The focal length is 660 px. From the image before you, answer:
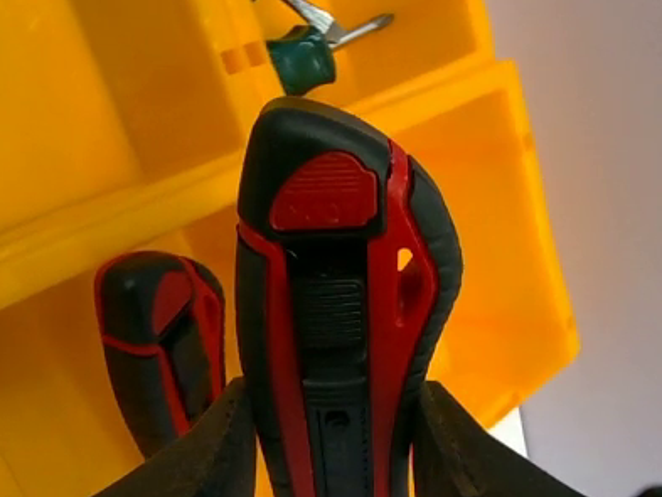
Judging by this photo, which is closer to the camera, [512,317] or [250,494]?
[250,494]

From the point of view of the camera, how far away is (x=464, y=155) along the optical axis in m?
0.30

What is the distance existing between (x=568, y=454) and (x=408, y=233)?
1.087 ft

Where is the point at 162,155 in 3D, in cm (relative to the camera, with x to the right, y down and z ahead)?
(-6.0, -3.3, 23.8)

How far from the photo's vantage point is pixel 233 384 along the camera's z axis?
0.13 m

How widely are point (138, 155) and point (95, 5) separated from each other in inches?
2.07

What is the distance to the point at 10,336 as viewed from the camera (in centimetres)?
22.6

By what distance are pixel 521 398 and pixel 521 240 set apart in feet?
0.30

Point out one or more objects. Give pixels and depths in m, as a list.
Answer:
- red-and-black utility knife [342, 305]: 0.110 m

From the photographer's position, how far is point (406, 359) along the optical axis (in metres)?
0.12

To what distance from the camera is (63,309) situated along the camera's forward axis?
237 mm

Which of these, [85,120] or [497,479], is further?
[85,120]

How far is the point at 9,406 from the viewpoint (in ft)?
0.74

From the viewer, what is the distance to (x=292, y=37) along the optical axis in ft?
0.88

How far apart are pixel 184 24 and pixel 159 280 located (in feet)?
0.27

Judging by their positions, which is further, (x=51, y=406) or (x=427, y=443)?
(x=51, y=406)

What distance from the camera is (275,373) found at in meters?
0.12

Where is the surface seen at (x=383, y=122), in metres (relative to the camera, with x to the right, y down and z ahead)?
(0.018, -0.043, 0.229)
